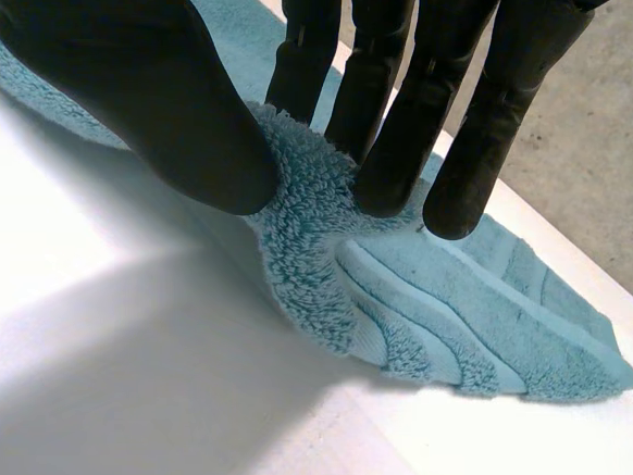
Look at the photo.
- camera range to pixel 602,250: 23.2 inches
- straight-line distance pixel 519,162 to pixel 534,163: 0.8 inches
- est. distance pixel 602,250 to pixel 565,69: 10.0 inches
